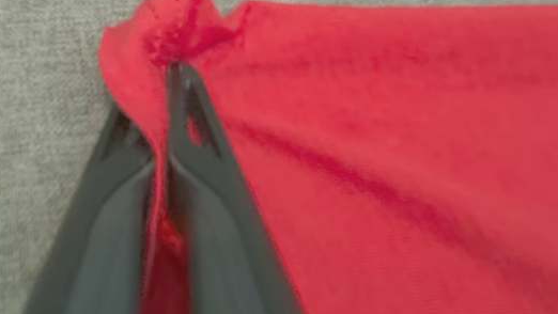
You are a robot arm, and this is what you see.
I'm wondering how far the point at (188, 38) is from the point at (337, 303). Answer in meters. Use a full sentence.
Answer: Taking depth into account, the point at (337, 303) and the point at (188, 38) are 0.053 m apart.
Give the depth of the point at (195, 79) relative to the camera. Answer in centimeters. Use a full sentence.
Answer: The z-distance from the camera to the point at (195, 79) is 9.2 cm.
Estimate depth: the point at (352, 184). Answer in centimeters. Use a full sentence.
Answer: The range from the camera to the point at (352, 184) is 10.4 cm.
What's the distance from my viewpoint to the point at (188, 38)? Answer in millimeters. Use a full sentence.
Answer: In this image, the depth of the point at (188, 38) is roughly 99 mm.
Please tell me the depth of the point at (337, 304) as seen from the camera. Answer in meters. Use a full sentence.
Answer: The point at (337, 304) is at a depth of 0.096 m.
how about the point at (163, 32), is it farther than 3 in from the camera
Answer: yes
